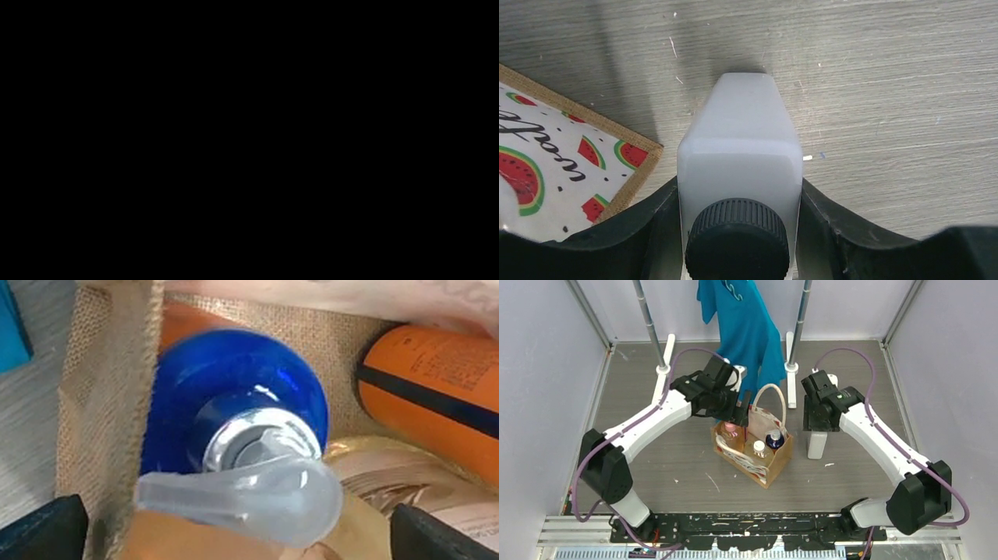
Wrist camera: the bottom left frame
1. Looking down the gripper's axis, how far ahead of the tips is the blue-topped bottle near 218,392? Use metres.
0.019
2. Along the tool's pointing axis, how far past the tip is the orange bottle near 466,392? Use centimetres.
7.6
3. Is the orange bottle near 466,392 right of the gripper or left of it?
right
